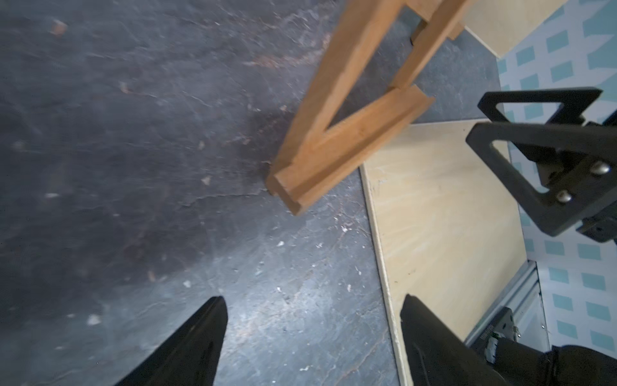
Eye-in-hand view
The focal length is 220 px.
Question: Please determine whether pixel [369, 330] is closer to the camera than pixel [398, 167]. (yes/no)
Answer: yes

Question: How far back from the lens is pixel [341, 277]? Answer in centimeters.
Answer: 21.2

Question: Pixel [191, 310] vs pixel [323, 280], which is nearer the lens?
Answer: pixel [191, 310]

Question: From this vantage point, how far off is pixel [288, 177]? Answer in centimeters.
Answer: 13.8

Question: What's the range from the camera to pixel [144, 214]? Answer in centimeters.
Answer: 13.6

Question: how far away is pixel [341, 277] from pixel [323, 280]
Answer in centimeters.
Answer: 2.2

